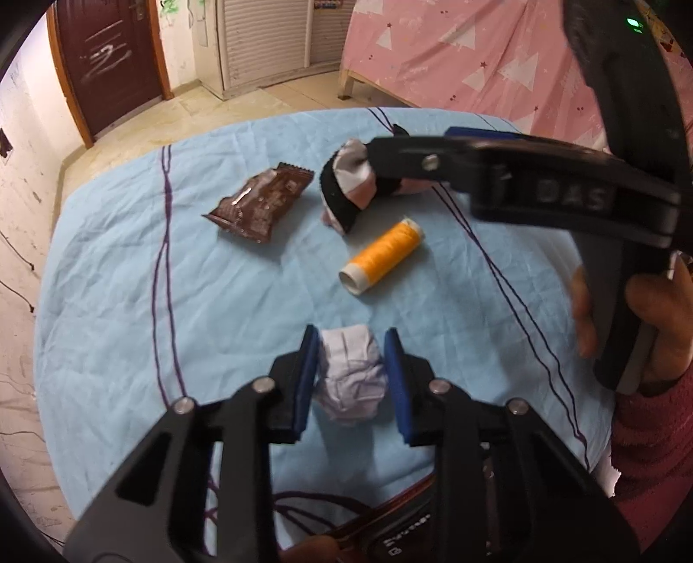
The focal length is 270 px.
[request] Depth of the surface at column 338, row 432 from the viewer, in m? A rough figure will do. Number only.
[reply] 0.11
[request] In this picture, how far from the camera is the surface at column 149, row 410, in m? A rough figure will do. Number only.
[reply] 0.09
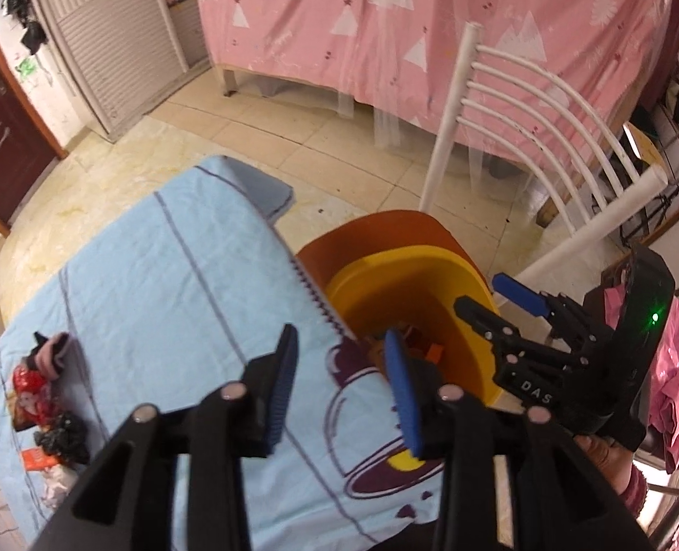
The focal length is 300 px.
[request] Depth of the surface at column 479, row 79 from the viewer, in m? A rough figure will do. Number only.
[reply] 0.83
[request] In this picture, how far from the camera is the surface at column 518, row 325, in m? A rough figure will do. Number only.
[reply] 0.95
